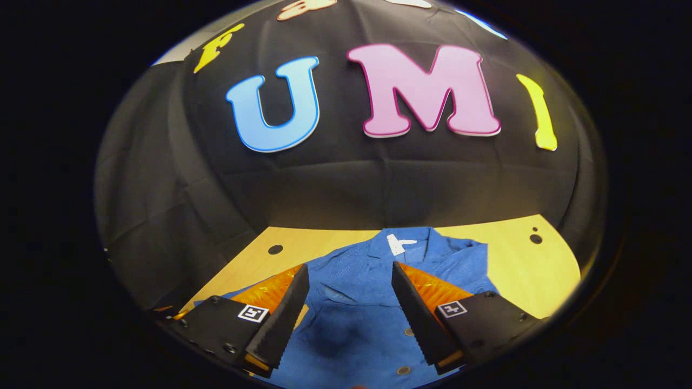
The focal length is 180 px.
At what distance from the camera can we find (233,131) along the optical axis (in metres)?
0.452

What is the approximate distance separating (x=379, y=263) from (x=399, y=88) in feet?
1.609

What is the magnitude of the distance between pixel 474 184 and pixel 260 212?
75.5 cm

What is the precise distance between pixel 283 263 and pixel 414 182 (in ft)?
1.488

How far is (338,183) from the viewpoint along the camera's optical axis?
1.631 feet

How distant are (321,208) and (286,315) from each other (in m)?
0.489

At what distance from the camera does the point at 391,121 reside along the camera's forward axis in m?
0.372

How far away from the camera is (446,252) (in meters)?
0.369

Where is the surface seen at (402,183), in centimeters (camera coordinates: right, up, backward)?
(15.0, 4.7, -45.2)

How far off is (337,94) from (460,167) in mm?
387

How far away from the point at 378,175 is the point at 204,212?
71.2cm

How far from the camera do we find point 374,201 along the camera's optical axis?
50.3cm

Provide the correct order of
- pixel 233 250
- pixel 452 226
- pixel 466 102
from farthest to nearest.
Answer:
pixel 233 250 > pixel 452 226 > pixel 466 102

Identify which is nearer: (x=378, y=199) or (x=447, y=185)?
(x=447, y=185)

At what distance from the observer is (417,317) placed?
75 mm

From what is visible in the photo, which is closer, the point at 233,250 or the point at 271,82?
the point at 271,82

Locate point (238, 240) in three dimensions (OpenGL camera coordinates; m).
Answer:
(-0.505, -0.215, -0.665)

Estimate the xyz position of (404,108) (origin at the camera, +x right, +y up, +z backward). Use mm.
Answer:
(137, 245, -347)

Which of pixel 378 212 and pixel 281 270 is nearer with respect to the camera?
pixel 281 270

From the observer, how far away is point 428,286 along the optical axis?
0.096 metres

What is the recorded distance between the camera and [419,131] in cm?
36.6

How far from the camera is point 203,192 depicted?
0.539 metres

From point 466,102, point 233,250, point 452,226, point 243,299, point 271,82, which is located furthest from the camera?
point 233,250
